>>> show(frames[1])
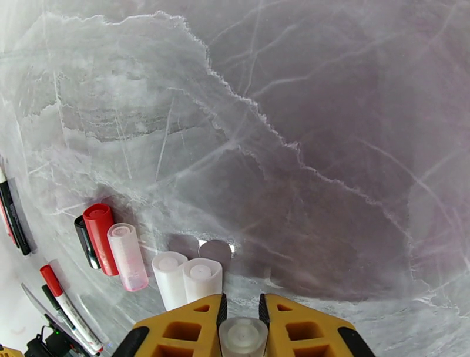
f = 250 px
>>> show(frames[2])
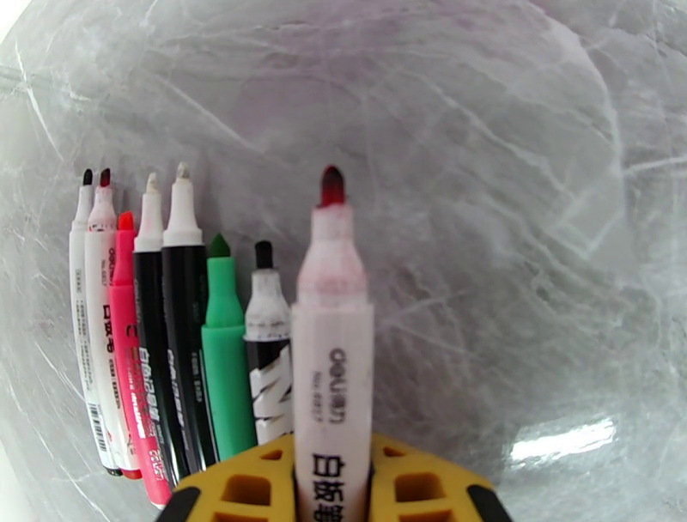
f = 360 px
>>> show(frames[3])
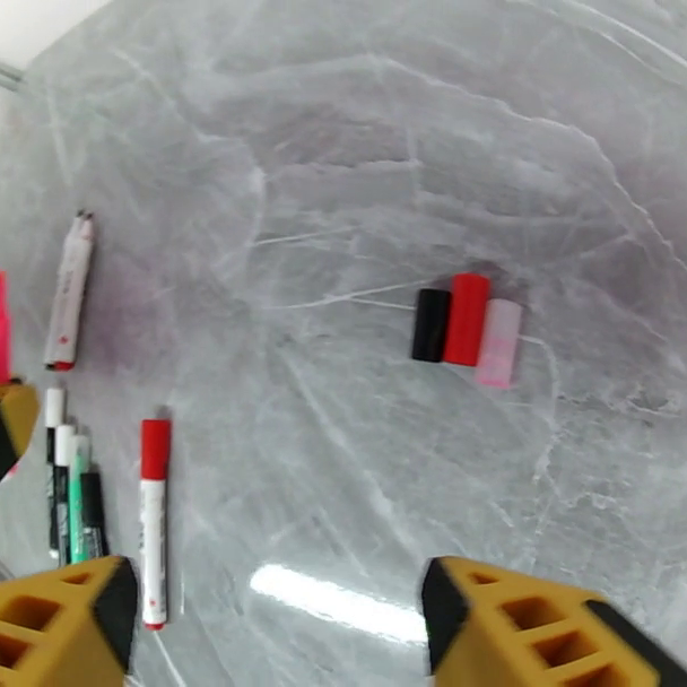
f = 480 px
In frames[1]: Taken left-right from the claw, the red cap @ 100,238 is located 7.4 cm left.
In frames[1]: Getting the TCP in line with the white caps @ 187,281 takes 2.5 cm left and 0.5 cm up.
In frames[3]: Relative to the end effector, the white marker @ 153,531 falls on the left.
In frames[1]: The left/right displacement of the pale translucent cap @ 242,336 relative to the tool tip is 0.2 cm left.
